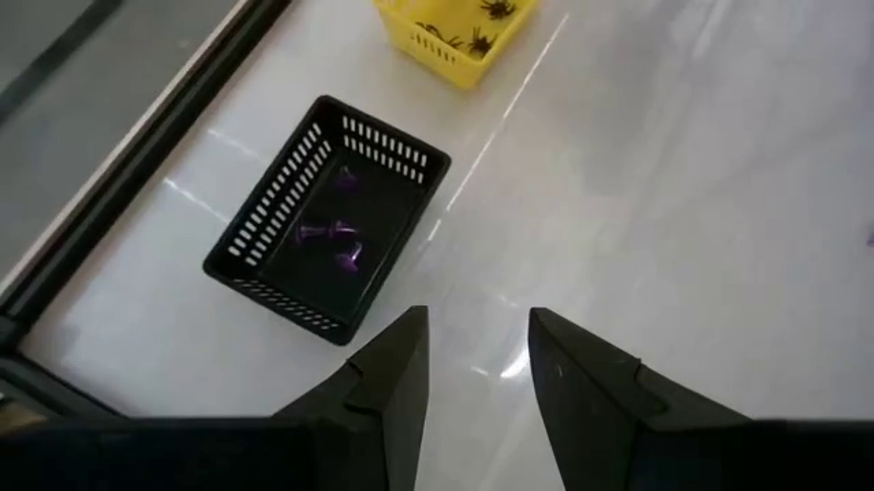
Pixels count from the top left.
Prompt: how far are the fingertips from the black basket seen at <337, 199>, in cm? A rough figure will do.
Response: 27 centimeters

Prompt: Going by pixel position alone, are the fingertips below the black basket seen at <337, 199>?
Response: yes

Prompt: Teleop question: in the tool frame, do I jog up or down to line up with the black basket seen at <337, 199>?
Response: down

